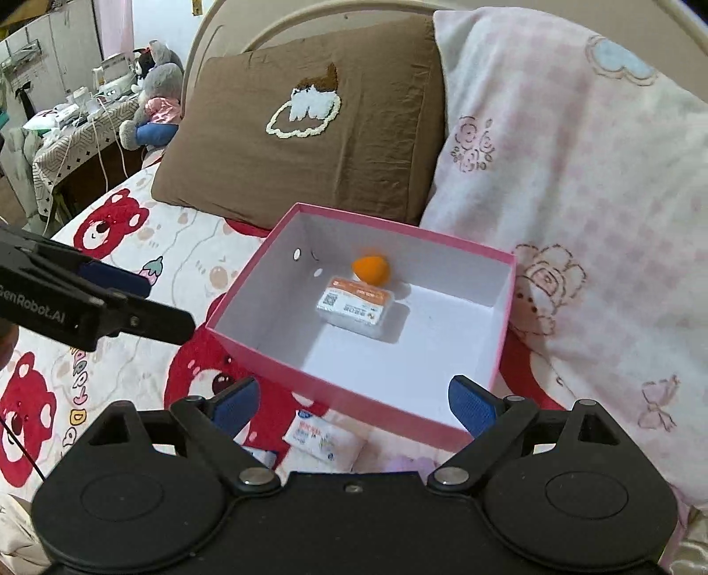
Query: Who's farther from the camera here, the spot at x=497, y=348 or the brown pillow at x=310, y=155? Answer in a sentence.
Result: The farther one is the brown pillow at x=310, y=155.
